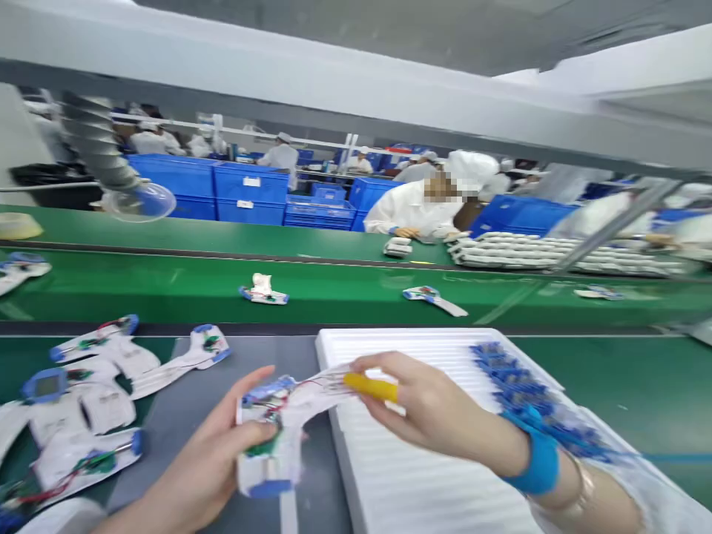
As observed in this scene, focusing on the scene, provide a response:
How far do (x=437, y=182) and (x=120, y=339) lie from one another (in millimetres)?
1378

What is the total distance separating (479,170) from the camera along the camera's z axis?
1010mm

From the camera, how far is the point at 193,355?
1.071 feet

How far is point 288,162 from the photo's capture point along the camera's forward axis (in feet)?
10.45

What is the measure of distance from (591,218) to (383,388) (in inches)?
82.74

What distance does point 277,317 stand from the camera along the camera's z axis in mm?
557

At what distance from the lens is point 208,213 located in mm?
1817

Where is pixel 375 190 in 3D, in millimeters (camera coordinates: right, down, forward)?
(132, -872, 2071)

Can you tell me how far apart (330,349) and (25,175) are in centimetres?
291.6

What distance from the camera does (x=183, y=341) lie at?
0.34m

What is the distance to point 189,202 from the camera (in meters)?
1.72

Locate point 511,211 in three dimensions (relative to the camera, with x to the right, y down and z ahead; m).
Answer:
(1.541, -0.761, 2.836)

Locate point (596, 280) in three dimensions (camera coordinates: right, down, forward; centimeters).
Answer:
(96.2, 7.7, 121.1)

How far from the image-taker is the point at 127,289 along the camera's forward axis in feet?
2.43

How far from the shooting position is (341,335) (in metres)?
0.41
